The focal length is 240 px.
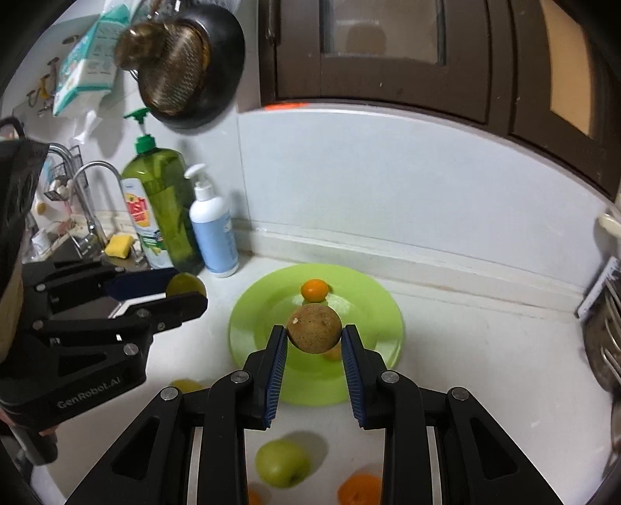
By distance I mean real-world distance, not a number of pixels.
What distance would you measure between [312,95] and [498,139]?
28.8 cm

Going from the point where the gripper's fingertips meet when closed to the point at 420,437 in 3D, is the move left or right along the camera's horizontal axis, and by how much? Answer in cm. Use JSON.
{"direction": "right", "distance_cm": 2.8}

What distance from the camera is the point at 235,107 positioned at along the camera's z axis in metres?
0.280

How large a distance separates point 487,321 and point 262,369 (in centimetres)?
36.6

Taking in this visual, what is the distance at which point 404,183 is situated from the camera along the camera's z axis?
29.1cm

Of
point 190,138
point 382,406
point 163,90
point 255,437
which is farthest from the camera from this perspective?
point 190,138

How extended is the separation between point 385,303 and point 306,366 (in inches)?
5.32

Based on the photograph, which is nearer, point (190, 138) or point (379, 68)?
point (379, 68)

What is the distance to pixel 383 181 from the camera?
0.299 meters

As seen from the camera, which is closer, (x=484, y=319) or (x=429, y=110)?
(x=429, y=110)

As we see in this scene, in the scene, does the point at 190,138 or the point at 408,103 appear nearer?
the point at 408,103

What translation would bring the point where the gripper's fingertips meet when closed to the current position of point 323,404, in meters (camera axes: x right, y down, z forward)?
(0.009, 0.100, 0.081)

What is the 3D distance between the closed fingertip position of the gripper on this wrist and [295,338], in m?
0.018

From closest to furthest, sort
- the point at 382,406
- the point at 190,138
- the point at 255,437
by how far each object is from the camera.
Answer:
the point at 382,406 < the point at 255,437 < the point at 190,138

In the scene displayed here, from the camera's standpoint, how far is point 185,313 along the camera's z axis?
0.127 m

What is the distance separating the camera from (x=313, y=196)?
0.345m

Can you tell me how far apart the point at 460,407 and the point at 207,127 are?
0.428m

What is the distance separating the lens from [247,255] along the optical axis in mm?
430

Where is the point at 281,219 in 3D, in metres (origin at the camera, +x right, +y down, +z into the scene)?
(-0.052, -0.079, 0.388)

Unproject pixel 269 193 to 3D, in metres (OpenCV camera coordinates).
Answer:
(-0.071, -0.117, 0.362)

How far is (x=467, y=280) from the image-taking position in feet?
1.088

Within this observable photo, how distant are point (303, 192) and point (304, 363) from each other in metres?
0.237

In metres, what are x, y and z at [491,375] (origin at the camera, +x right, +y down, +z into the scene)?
(0.235, 0.144, 0.228)

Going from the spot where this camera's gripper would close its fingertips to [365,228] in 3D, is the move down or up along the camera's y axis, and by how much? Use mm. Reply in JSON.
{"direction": "up", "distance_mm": 95}

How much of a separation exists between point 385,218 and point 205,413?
1.074 ft

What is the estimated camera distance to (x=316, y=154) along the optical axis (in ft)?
0.992

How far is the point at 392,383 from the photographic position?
0.072 m
